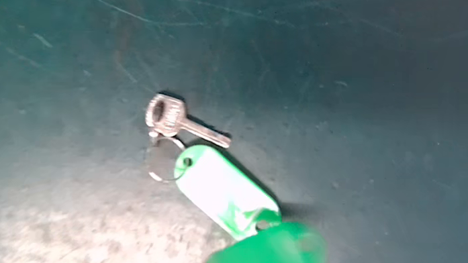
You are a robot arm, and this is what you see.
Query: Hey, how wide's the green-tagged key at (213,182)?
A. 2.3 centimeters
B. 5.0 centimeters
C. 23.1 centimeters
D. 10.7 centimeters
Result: A
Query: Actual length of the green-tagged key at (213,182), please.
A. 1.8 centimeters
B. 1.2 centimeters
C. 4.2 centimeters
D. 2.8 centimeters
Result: C
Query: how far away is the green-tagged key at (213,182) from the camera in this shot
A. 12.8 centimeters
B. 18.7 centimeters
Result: B
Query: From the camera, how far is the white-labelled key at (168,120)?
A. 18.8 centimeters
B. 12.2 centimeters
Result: A
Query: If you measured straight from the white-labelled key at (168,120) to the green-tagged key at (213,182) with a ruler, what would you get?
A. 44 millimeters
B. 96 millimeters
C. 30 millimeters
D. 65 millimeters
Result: C
